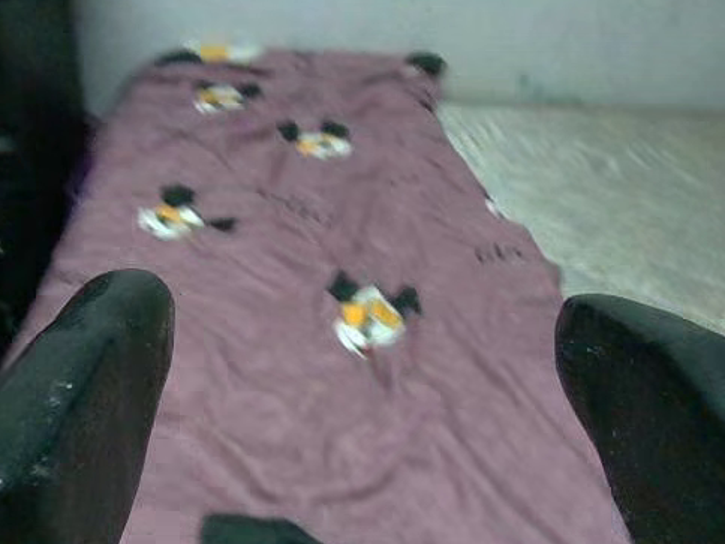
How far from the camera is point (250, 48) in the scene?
125.9 centimetres

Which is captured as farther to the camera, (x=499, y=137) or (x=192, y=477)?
(x=499, y=137)

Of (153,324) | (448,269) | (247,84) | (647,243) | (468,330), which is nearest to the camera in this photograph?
(153,324)

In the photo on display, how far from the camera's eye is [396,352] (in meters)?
0.632

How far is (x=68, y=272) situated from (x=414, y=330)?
417 millimetres

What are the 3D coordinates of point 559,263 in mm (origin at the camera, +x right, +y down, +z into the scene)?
(271, -12, 858)

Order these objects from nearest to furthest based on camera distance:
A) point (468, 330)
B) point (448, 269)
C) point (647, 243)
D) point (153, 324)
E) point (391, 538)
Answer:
point (153, 324) < point (391, 538) < point (468, 330) < point (448, 269) < point (647, 243)

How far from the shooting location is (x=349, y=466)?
1.672 feet

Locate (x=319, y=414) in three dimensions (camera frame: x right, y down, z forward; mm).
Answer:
(-40, 132, 561)

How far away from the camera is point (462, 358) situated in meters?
0.636

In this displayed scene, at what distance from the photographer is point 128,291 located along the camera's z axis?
3.42 inches

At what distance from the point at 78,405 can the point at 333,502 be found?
454 mm

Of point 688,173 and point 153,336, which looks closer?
point 153,336

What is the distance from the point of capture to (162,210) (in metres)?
0.829

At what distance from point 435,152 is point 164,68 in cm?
56.8

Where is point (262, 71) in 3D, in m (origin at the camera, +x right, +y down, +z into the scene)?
(-0.201, -0.403, 1.207)

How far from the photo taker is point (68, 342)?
0.072 m

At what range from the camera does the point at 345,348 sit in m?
0.643

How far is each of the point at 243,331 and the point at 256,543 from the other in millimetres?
255

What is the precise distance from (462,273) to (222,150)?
17.63 inches

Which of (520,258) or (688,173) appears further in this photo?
(688,173)

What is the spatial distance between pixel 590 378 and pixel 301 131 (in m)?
1.001

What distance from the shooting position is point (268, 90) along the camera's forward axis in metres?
1.152
